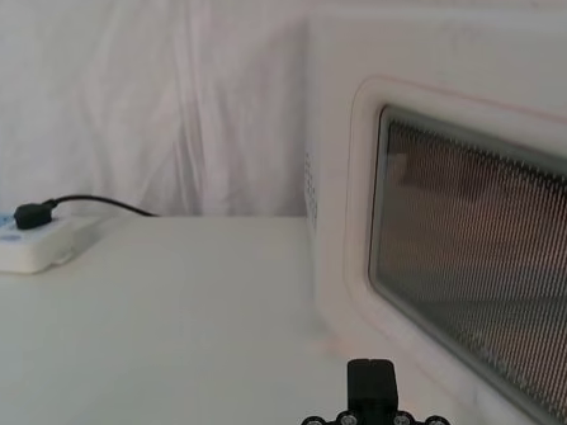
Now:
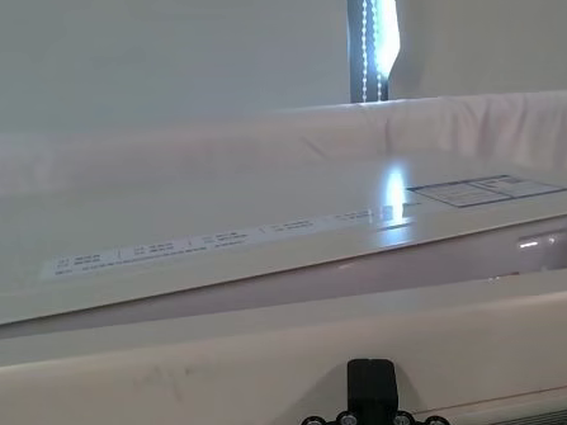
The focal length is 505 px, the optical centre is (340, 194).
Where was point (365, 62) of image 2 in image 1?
out of view
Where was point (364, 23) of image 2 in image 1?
out of view
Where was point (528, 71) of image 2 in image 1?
out of view
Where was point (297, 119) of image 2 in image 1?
out of view
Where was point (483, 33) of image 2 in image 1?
out of view
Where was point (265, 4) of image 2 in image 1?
out of view
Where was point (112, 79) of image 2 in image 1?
out of view
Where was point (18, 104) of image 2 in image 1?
out of view
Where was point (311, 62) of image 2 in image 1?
out of view
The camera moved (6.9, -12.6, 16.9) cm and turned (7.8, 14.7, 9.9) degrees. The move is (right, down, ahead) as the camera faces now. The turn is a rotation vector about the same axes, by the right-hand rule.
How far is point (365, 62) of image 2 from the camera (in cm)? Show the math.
In image 1: out of view, so can't triangulate
Depth by eye ≈ 81.2 cm
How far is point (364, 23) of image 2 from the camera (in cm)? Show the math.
In image 1: out of view, so can't triangulate
Depth by eye ≈ 80.0 cm
